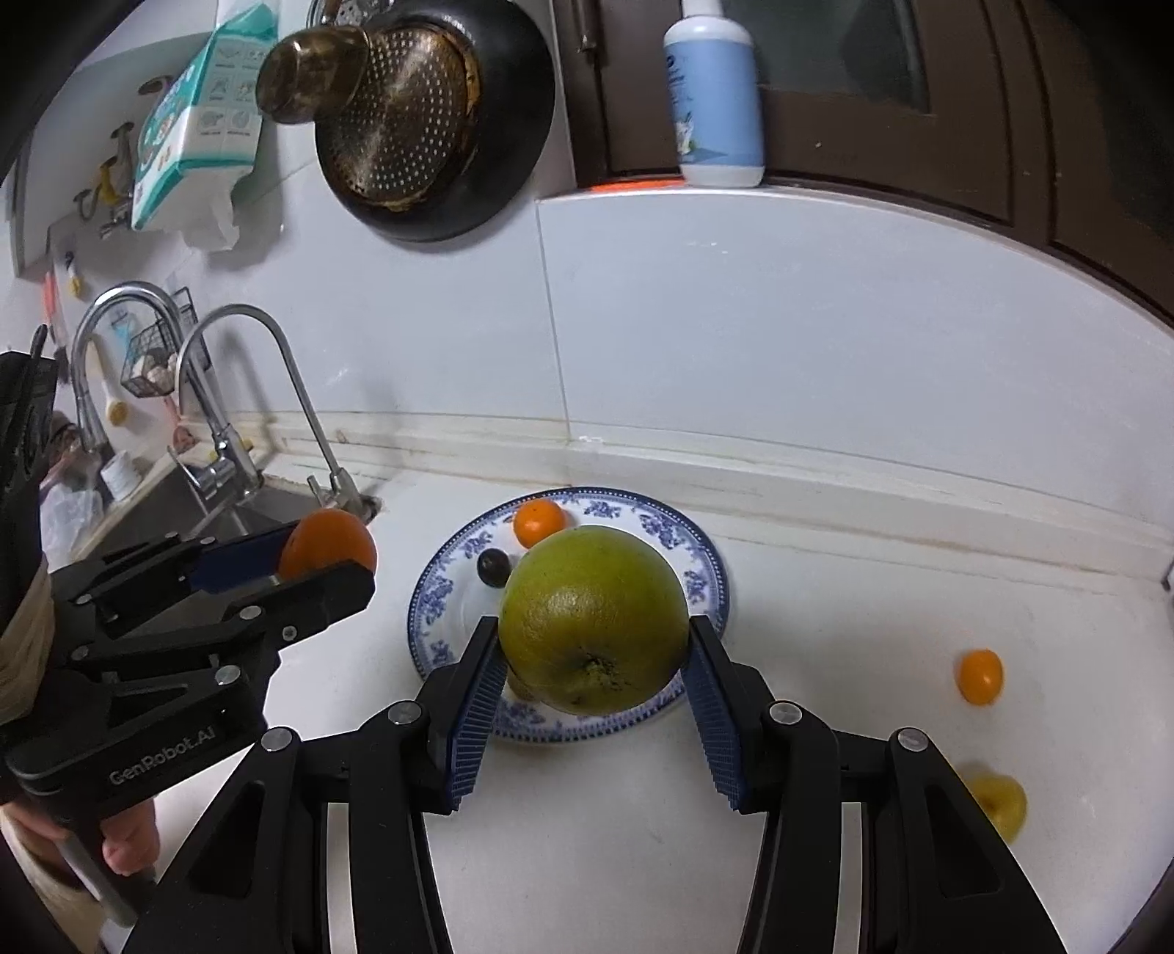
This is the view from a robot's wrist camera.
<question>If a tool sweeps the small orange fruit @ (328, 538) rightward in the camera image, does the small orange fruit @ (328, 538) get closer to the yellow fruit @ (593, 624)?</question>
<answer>yes</answer>
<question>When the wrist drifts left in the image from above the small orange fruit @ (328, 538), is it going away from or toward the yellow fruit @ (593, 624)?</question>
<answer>away from</answer>
